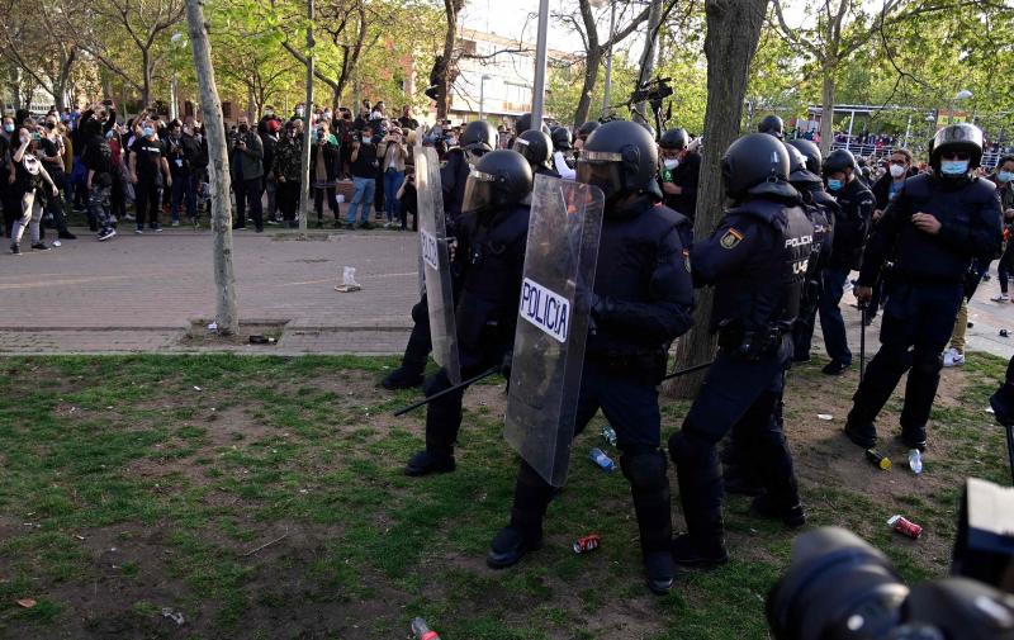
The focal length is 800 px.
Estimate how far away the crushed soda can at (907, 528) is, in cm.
424.8
